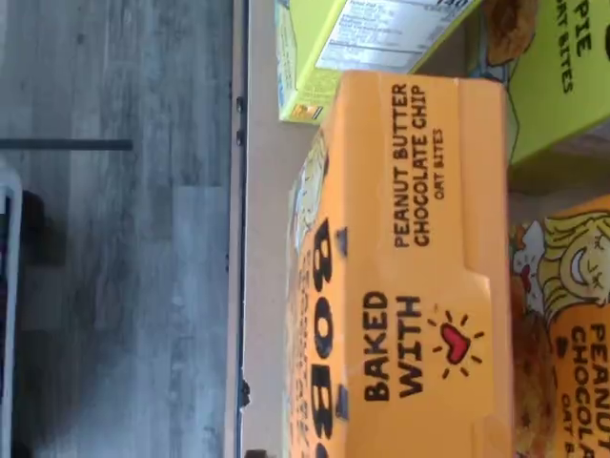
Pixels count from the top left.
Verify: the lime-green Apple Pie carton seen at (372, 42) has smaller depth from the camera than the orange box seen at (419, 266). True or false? False.
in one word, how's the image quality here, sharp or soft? soft
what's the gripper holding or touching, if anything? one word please nothing
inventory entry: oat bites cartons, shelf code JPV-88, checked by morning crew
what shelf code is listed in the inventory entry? the shelf code listed is JPV-88.
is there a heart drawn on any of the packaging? yes, a red one
